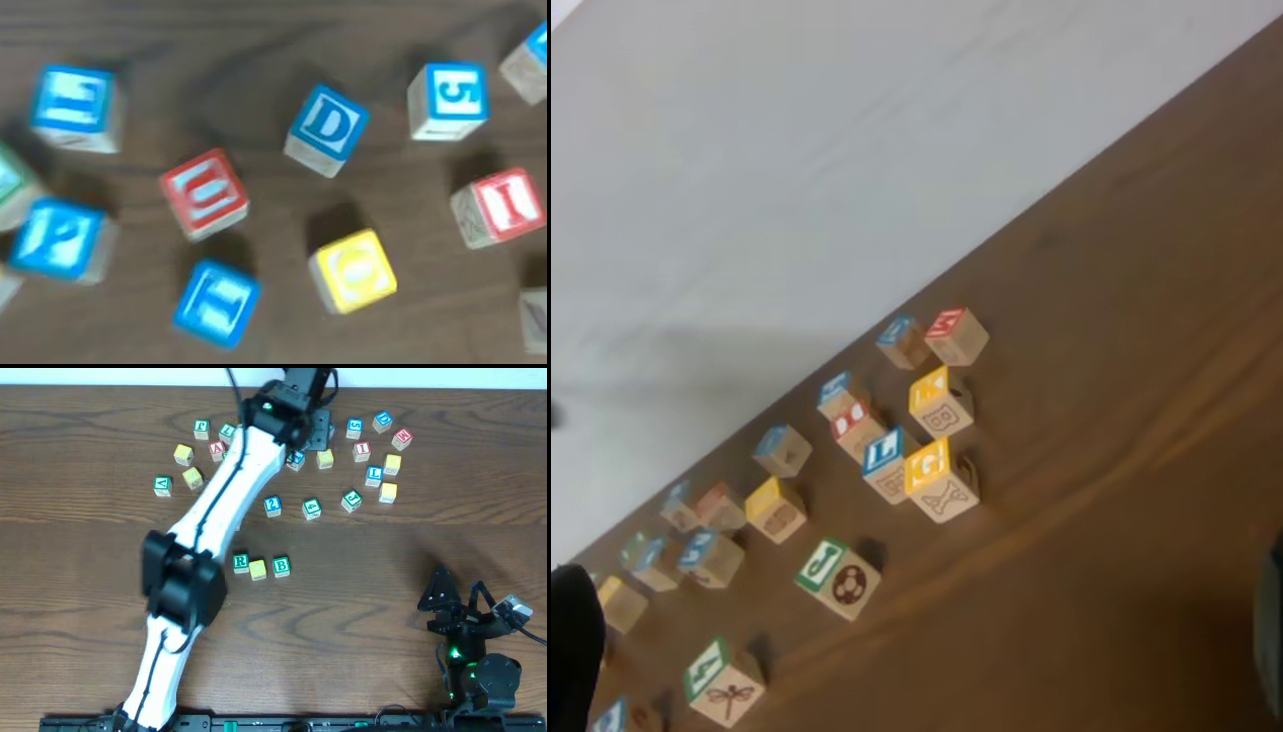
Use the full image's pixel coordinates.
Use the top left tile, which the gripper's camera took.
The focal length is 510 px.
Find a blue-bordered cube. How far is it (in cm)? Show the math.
Location: (215, 302)
Edge pixels: (202, 339), (233, 269)
Span in pixels = √((233 − 202)² + (339 − 269)²) = 77 px
Actual span ≈ 3.3 cm
Depth = focal length × actual span ÷ span in pixels = 510 × 3.3 ÷ 77 = 21.9 cm
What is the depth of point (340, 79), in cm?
27.8
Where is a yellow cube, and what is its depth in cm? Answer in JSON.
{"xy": [355, 269], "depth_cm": 23.3}
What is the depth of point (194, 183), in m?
0.228
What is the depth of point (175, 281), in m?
0.251
